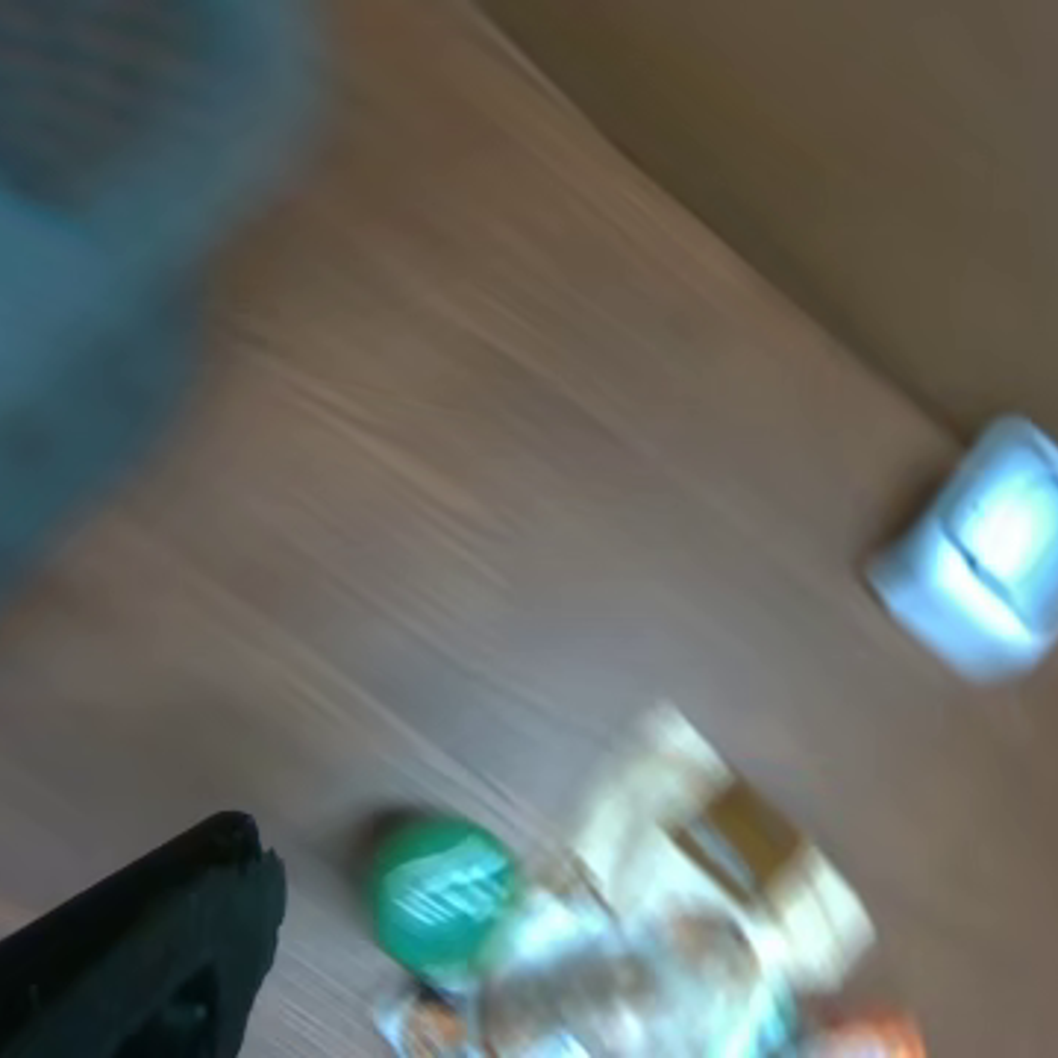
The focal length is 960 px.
The green-lidded jar width? Give it in centimeters. 6.2
Tell me the distance from the viewpoint to the green-lidded jar. Give it in centimeters. 42.1
